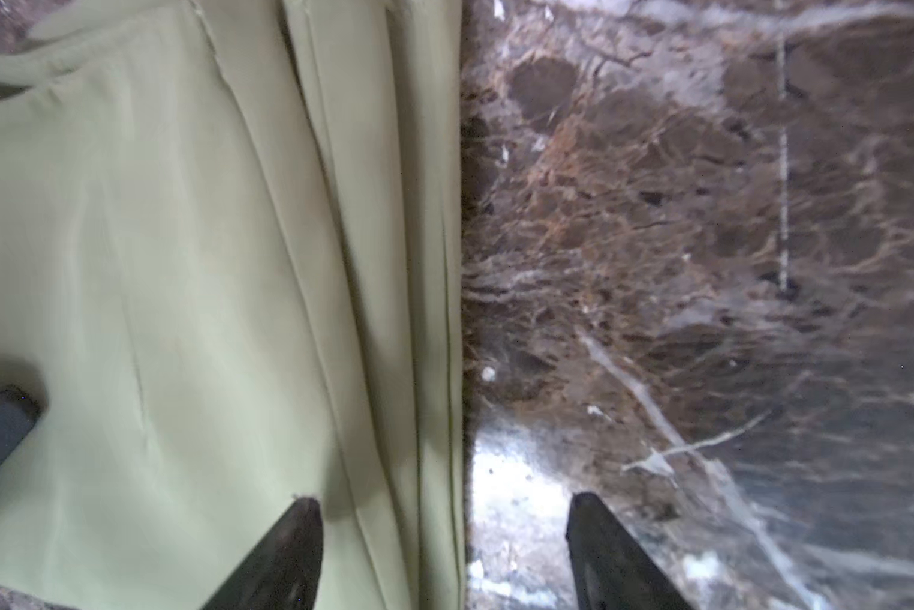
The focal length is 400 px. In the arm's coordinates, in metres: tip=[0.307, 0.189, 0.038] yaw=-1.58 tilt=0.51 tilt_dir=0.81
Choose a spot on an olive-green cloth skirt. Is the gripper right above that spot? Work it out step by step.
Olive-green cloth skirt: pixel (192, 176)
Spot straight below the gripper: (475, 460)
Offset right in the image ≈ -0.065 m
Offset up in the image ≈ 0.075 m
Image right, in the arm's axes = (cos(yaw), sin(yaw)) = (cos(-1.58), sin(-1.58)) = (-0.009, -1.000)
Image up, in the arm's axes = (-sin(yaw), cos(yaw)) = (1.000, -0.009)
Move = offset right * image right + offset up * image up = -0.065 * (-0.009, -1.000) + 0.075 * (1.000, -0.009) = (0.076, 0.064) m
Goal = tip + move = (0.307, 0.189) + (0.076, 0.064) = (0.383, 0.253) m
Length of the move = sqrt(0.076^2 + 0.064^2) = 0.099 m
Lined up (within 0.02 m)? 0.099 >= 0.02, so no
